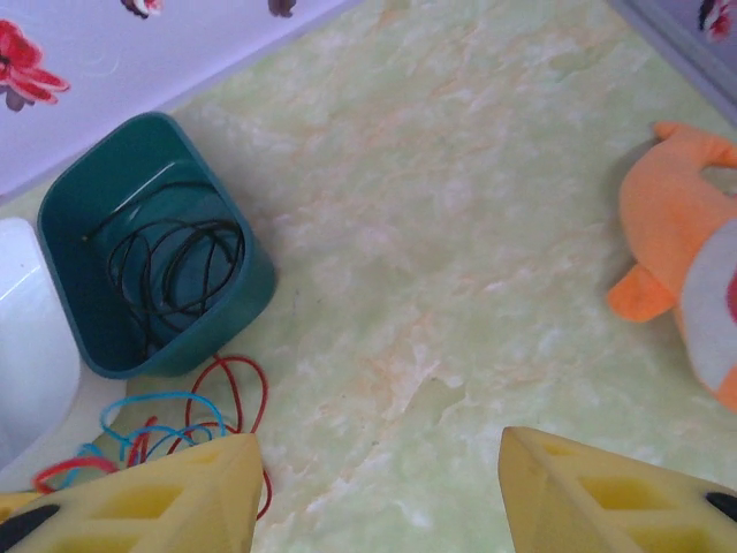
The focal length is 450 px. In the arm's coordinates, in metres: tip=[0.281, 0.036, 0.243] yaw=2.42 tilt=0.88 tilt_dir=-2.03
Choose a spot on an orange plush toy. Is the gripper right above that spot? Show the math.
Orange plush toy: pixel (679, 221)
Spot straight below the gripper: (486, 463)
Gap right in the picture ≈ 0.129 m
Gap up in the picture ≈ 0.124 m
Picture right, in the arm's axes = (cos(yaw), sin(yaw)) = (cos(2.42), sin(2.42)) = (-0.751, 0.661)
Picture up, in the arm's axes = (-sin(yaw), cos(yaw)) = (-0.661, -0.751)
Move = gap right × picture right + gap up × picture up = 0.129 × (-0.751, 0.661) + 0.124 × (-0.661, -0.751) = (-0.179, -0.008) m
Target = tip + move = (0.281, 0.036) + (-0.179, -0.008) = (0.102, 0.028) m
Distance to move = √((-0.179)² + (-0.008)²) = 0.179 m
Lined up (within 0.02 m)? 0.179 ≥ 0.02, so no
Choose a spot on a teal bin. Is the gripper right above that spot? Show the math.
Teal bin: pixel (162, 271)
Spot straight below the gripper: (486, 463)
Gap right in the picture ≈ -0.285 m
Gap up in the picture ≈ 0.180 m
Picture right, in the arm's axes = (cos(yaw), sin(yaw)) = (cos(2.42), sin(2.42)) = (-0.751, 0.661)
Picture up, in the arm's axes = (-sin(yaw), cos(yaw)) = (-0.661, -0.751)
Move = gap right × picture right + gap up × picture up = -0.285 × (-0.751, 0.661) + 0.180 × (-0.661, -0.751) = (0.095, -0.324) m
Target = tip + move = (0.281, 0.036) + (0.095, -0.324) = (0.376, -0.288) m
Distance to move = √(0.095² + (-0.324)²) = 0.338 m
Lined up (within 0.02 m)? 0.338 ≥ 0.02, so no
